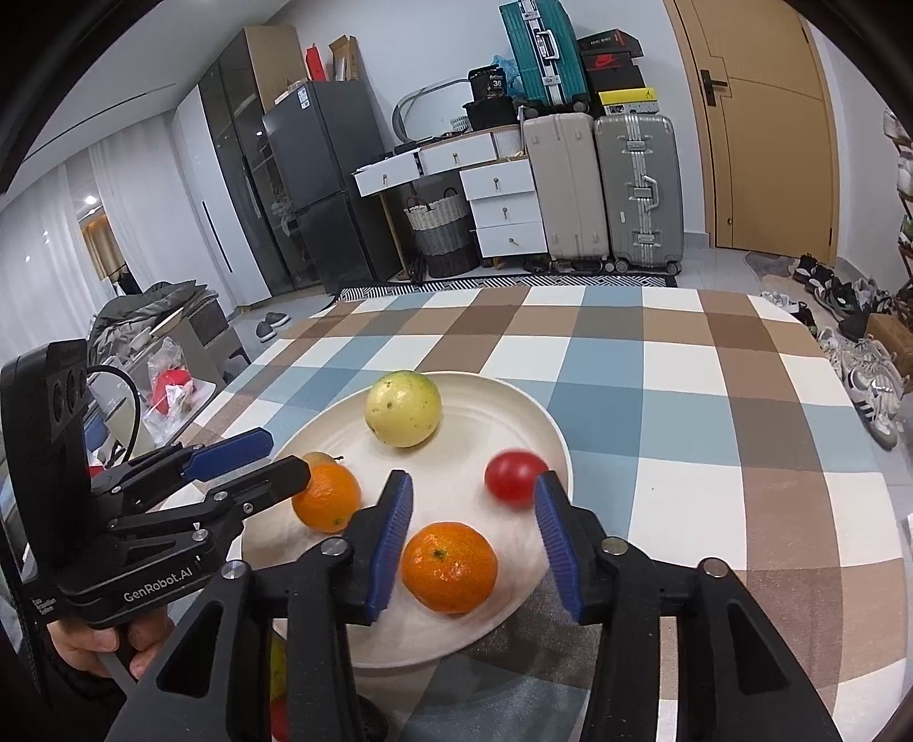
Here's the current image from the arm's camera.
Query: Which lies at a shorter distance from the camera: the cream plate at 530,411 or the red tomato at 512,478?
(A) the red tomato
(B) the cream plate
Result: (A) the red tomato
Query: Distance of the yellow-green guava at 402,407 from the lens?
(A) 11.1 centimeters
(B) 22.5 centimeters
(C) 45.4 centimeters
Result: (B) 22.5 centimeters
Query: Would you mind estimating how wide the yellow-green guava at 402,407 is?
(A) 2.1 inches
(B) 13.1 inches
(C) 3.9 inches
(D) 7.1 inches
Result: (A) 2.1 inches
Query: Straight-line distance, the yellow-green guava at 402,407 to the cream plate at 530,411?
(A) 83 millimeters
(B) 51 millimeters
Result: (A) 83 millimeters
